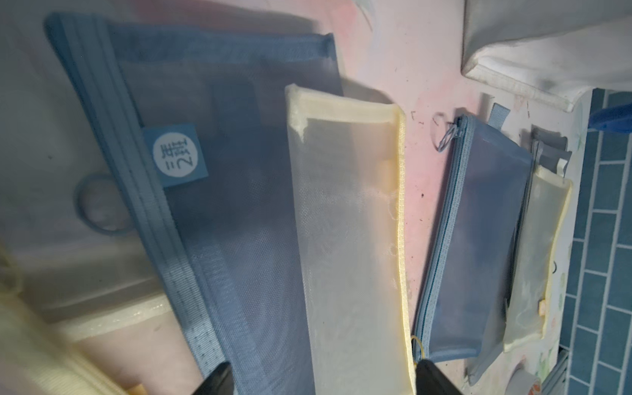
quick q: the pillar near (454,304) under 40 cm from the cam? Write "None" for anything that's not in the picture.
None
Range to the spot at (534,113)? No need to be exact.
34 cm
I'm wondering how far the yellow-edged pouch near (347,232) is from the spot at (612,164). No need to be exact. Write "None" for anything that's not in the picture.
68 cm
